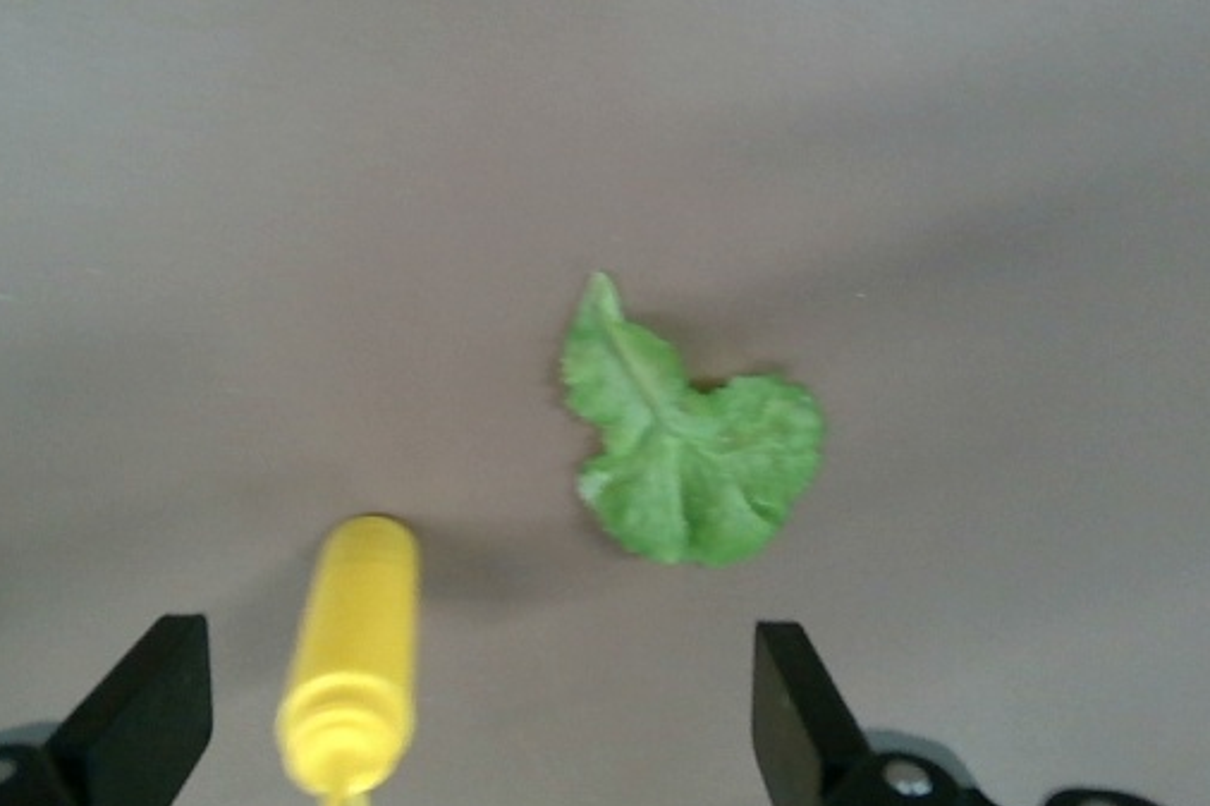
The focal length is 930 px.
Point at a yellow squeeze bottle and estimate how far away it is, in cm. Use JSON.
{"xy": [345, 709], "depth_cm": 33.3}
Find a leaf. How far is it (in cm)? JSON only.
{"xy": [697, 479], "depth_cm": 47.2}
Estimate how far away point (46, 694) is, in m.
0.47
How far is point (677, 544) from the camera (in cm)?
47.0
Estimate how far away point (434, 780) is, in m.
0.51
